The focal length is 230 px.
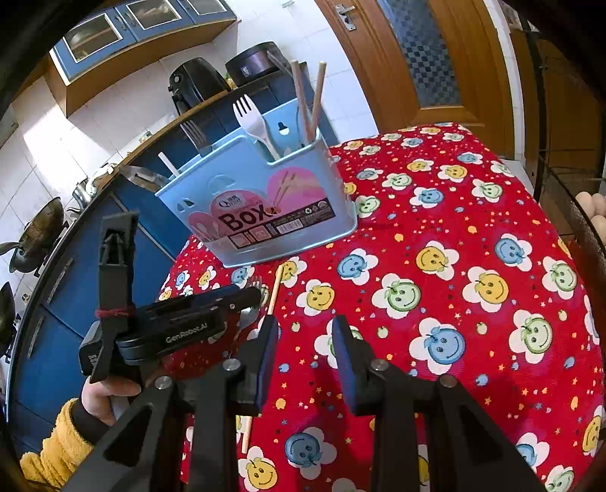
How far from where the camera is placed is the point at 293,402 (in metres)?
0.15

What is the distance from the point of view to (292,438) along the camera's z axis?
13.3 cm

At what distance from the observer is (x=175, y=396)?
0.203 ft

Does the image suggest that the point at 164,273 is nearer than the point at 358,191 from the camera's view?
No

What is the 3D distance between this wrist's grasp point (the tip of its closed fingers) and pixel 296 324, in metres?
0.07

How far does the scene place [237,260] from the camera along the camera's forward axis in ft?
0.97

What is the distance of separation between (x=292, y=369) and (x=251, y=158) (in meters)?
0.18

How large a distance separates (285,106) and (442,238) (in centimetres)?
19.7

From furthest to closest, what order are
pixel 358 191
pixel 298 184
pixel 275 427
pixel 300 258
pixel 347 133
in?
pixel 347 133
pixel 358 191
pixel 300 258
pixel 298 184
pixel 275 427

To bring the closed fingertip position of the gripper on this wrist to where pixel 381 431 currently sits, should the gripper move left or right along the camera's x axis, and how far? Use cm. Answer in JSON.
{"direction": "right", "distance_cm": 2.1}

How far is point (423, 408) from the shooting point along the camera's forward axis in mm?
63

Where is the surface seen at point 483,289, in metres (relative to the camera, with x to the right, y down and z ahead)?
(0.136, 0.020, 0.136)

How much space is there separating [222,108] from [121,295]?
0.87 metres

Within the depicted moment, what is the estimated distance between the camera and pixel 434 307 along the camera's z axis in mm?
151

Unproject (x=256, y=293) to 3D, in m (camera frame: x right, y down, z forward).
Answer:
(-0.047, 0.031, 0.231)

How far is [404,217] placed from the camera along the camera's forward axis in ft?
0.72

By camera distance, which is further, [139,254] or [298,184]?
[139,254]

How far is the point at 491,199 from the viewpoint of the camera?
0.18 meters

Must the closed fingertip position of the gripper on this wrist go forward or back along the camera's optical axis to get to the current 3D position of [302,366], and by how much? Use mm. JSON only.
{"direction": "forward", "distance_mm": 42}

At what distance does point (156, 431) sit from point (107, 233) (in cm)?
14.0

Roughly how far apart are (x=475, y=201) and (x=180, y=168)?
1.159 ft

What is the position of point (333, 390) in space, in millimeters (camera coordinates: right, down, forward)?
(21, 91, 147)

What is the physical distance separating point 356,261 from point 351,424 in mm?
143

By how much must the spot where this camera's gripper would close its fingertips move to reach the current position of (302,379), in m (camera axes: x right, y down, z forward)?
(-0.002, 0.053, 0.035)

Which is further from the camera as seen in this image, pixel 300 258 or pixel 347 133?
pixel 347 133

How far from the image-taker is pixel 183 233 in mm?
682

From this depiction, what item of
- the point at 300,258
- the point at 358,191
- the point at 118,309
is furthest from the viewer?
the point at 358,191
